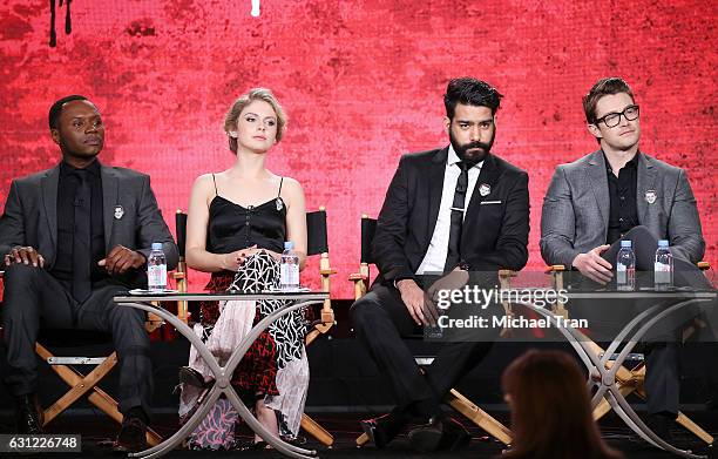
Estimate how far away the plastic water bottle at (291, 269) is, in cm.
857.8
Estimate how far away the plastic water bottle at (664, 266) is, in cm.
841.4
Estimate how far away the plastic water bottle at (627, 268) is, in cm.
853.1
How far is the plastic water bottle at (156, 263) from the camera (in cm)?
865.6
